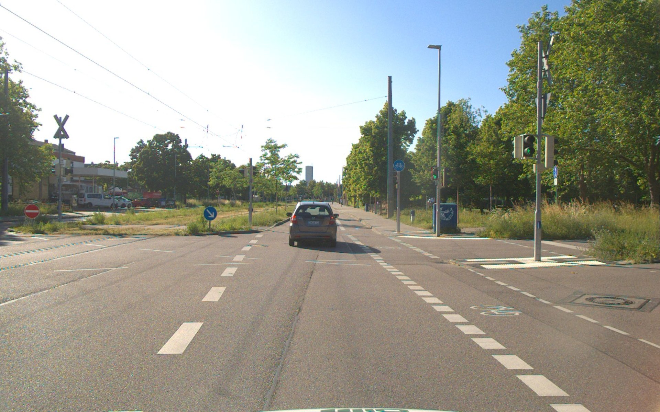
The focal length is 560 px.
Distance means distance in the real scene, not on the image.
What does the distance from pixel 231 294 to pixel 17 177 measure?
5167cm

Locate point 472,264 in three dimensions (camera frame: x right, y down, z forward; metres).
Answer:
(3.54, 1.52, 14.35)

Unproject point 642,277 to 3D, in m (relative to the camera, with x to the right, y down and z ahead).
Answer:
(6.21, 1.44, 11.21)

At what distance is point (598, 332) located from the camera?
664 cm

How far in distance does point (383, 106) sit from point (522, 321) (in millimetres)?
49901

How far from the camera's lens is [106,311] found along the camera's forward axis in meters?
7.68

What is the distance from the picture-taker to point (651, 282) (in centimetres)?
1053

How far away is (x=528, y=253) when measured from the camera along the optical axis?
1692cm

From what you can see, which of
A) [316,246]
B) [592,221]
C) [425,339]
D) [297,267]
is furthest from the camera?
[592,221]

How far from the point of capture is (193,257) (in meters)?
15.0

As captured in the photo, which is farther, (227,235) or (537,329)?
(227,235)

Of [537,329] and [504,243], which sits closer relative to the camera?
[537,329]

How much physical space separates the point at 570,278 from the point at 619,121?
20.1 m

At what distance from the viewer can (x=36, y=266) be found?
41.4 feet

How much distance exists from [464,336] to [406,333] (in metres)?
0.66

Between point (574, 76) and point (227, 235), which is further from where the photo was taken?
point (574, 76)

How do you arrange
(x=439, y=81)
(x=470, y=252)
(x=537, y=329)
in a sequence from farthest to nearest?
1. (x=439, y=81)
2. (x=470, y=252)
3. (x=537, y=329)

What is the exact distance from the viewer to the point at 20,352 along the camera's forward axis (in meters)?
5.63

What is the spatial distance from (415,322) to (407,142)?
5227 cm

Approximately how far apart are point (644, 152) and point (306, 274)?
83.2 feet

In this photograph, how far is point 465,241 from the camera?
2205cm

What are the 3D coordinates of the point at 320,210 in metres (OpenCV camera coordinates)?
(-0.50, 0.26, 18.51)

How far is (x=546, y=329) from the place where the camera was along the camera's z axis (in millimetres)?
6827
